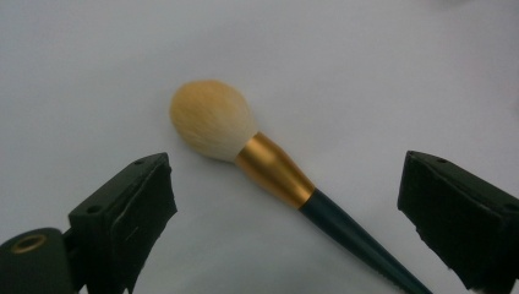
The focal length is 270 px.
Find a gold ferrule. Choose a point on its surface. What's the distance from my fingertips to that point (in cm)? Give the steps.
Where the fingertips would meet: pixel (282, 164), depth ≈ 11.4 cm
Gold ferrule: pixel (266, 163), depth ≈ 14.5 cm
Forward = object depth - fingertip depth = 14.5 - 11.4 = 3.1 cm
Right of the fingertips ≈ -0.6 cm
Down from the fingertips ≈ 0.1 cm
Straight-line distance = √(forward² + right² + down²) = √(3.1² + (-0.6)² + 0.1²) = 3.2 cm
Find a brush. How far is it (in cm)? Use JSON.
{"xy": [211, 118], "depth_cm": 14.3}
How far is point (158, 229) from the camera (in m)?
0.084
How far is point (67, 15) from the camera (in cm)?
19.6
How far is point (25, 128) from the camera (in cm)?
16.6
